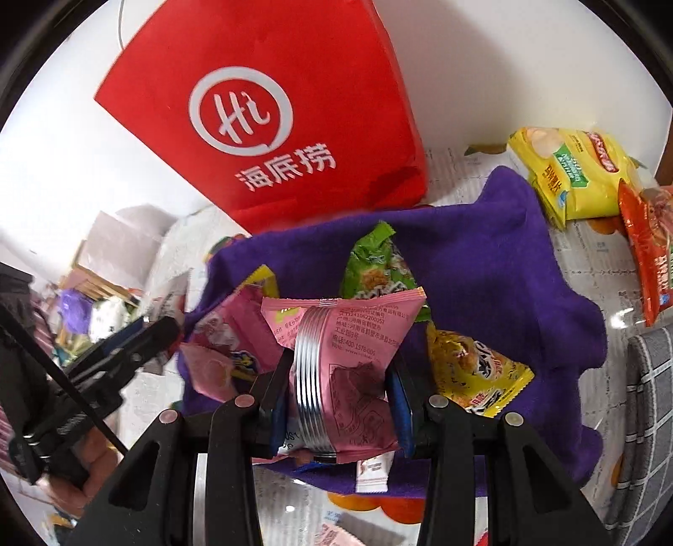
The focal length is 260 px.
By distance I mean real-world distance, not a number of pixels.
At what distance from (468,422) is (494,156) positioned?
0.291 metres

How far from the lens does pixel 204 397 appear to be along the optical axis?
215 millimetres

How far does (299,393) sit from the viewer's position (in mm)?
83

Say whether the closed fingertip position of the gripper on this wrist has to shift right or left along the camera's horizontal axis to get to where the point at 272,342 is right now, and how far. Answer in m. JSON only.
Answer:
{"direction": "left", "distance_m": 0.055}

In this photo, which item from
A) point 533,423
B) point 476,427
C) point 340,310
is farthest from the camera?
point 533,423

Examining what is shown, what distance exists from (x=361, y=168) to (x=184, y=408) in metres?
0.279

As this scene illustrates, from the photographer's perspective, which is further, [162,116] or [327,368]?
[162,116]

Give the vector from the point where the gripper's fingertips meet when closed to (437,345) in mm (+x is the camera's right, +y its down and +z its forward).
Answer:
(53, -3, 6)

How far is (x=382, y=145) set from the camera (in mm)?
172

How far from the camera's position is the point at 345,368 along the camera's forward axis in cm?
8.6

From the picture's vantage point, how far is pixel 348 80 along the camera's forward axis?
0.403ft

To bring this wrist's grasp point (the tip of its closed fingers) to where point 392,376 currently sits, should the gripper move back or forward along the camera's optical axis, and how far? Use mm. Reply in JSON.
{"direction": "back", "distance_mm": 39}

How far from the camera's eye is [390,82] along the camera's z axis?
123mm

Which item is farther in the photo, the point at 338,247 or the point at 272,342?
the point at 338,247

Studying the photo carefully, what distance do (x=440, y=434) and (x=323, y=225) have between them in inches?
7.78

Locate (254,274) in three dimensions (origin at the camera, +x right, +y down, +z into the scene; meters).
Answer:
(-0.084, -0.011, 0.240)

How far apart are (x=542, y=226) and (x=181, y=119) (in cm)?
29.1

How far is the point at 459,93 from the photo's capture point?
0.201 metres

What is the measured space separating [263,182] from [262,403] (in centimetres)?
20.1

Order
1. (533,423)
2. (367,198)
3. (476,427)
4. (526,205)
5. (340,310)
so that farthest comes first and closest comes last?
(367,198)
(526,205)
(533,423)
(340,310)
(476,427)

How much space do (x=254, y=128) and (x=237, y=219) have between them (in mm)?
146

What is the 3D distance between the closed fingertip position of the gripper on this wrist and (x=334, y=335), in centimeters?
4.4

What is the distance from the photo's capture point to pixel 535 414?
122mm

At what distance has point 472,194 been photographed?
0.741 feet

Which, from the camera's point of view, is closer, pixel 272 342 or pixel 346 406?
pixel 346 406

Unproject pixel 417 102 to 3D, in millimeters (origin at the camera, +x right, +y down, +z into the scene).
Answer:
(84, -205, 225)

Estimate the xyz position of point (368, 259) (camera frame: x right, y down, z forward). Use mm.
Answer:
(18, -18, 174)
